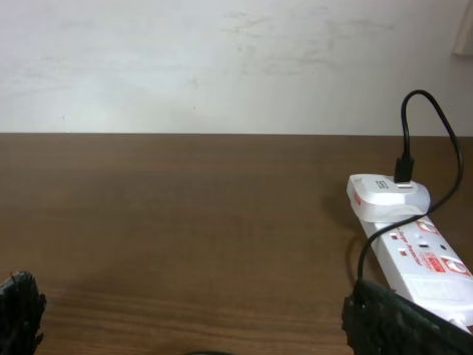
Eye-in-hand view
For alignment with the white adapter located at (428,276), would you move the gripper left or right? right
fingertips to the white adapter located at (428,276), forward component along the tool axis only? about 0.143 m
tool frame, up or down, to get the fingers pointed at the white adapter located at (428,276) down
